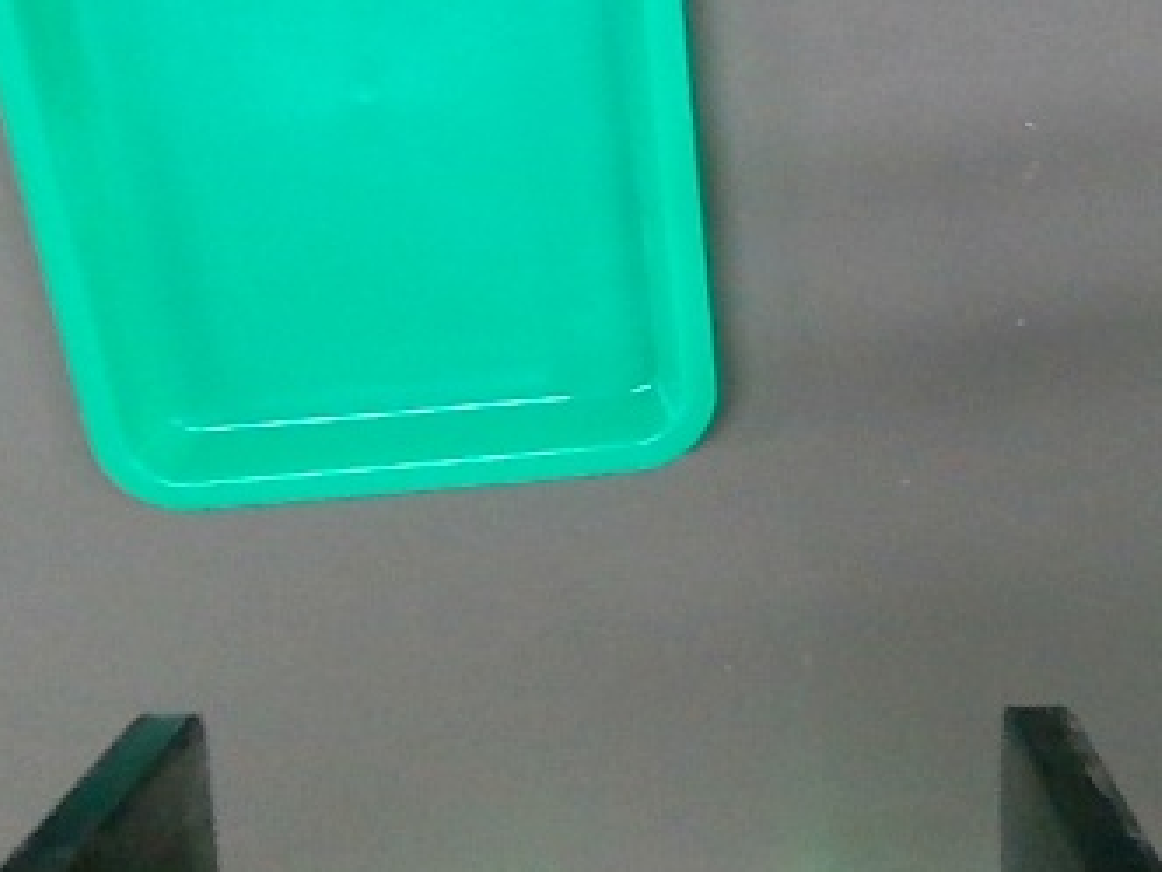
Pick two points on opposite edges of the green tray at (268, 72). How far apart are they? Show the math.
True size ≈ 26.1 cm
Endpoints: (0, 98), (683, 33)
Size in pixels = √((683 − 0)² + (98 − 33)²) = 686 px
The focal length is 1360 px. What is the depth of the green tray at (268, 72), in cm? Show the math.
Distance = focal length × true size / size in pixels = 1360 × 26.1 / 686 = 51.7 cm
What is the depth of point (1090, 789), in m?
0.130
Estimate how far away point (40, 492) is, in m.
0.601
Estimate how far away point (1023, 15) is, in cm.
54.0
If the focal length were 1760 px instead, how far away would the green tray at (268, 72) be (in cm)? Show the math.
Distance = focal length × true size / size in pixels = 1760 × 26.1 / 686 = 67.0 cm
